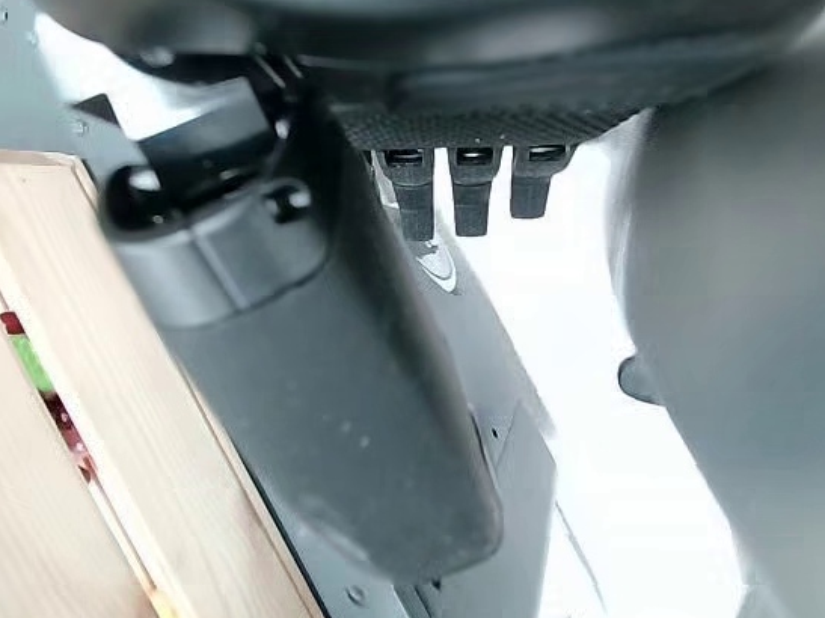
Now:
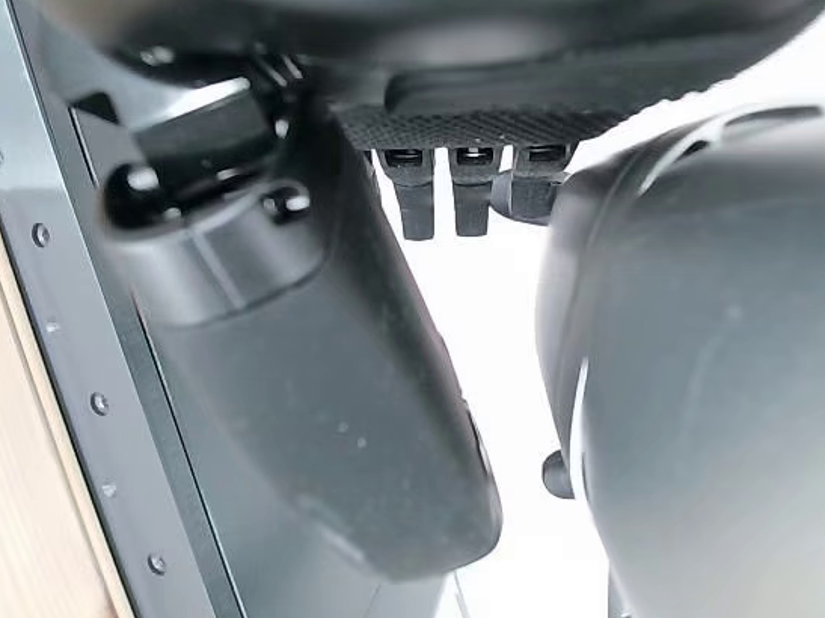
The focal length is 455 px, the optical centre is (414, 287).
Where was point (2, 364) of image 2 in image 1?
hidden
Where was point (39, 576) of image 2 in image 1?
[187, 403]
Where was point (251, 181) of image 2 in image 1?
on the gripper
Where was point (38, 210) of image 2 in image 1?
hidden
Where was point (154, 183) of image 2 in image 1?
on the gripper
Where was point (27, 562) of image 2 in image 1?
[176, 391]
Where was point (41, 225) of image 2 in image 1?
hidden
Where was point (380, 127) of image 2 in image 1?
on the gripper
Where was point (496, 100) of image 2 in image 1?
on the gripper
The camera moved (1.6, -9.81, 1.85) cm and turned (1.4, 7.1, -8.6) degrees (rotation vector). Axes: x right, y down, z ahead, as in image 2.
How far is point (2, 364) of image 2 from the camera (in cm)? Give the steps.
Match in image 1: hidden, so can't triangulate
Estimated depth ≈ 23.1 cm
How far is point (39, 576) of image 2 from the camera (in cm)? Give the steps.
Match in image 1: (187, 403)
Lens distortion: small
With the camera's turn undone = (187, 403) rotated by (-1.4, -7.1, 8.6) degrees = (93, 382)
Disparity in y = 382 - 576 = -194 px
Pixels from centre = 382 - 287 = 95 px
Depth = (focal length × move down - pixels from centre × move ahead) / disparity = (455 × (-9.81) - 95 × 1.85) / (-194) = (-4463.55 - 175.75) / (-194) = -4639.3 / (-194) = 23.9 cm
